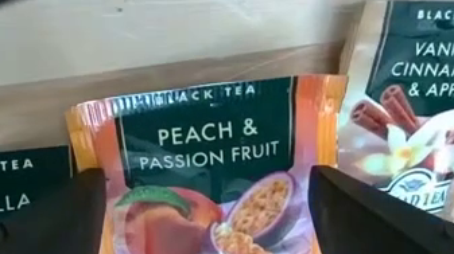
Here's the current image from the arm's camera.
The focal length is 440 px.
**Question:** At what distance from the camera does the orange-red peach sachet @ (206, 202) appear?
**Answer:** Roughly 111 millimeters from the viewpoint.

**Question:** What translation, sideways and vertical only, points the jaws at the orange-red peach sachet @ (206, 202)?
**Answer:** Correction is 1 millimeter to the left and 4 millimeters down.

